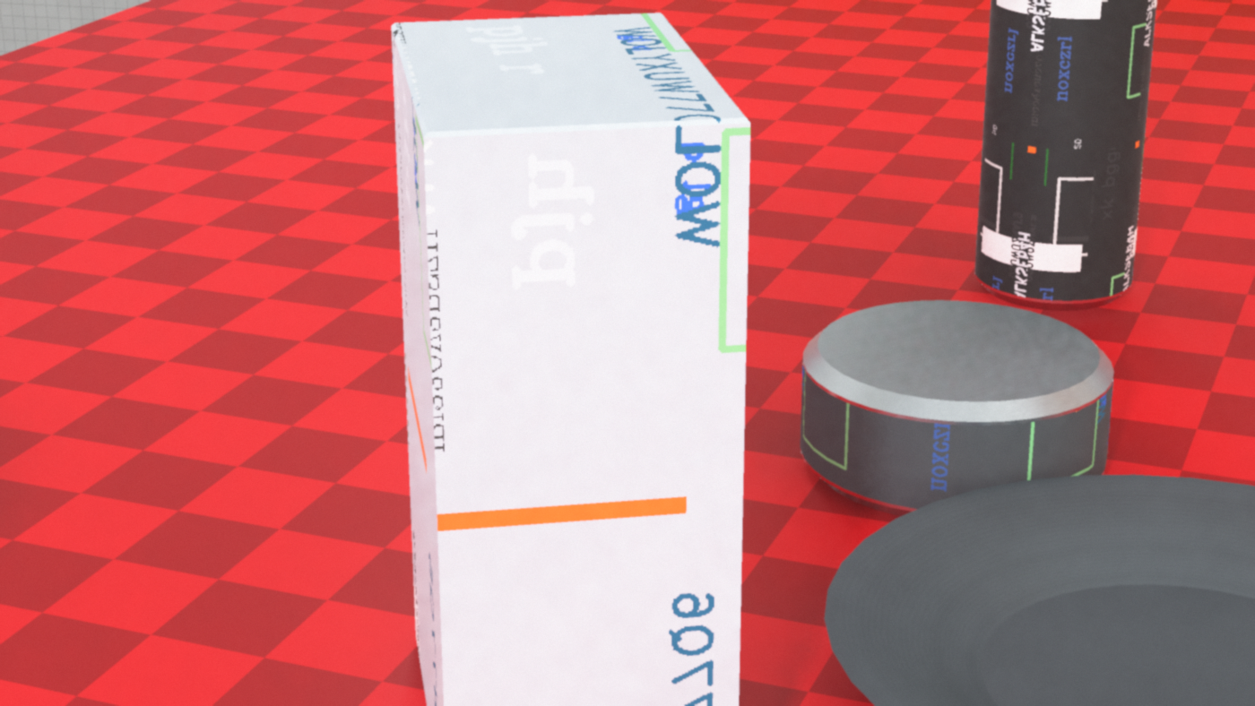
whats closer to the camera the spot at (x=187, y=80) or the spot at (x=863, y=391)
The spot at (x=863, y=391).

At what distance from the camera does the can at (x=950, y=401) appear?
22.6 inches.

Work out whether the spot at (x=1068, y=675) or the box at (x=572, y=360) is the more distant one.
The spot at (x=1068, y=675).

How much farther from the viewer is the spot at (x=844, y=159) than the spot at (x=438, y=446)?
19.2 inches.

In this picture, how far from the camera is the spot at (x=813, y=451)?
23.8 inches.

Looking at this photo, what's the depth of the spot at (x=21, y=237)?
31.9 inches.

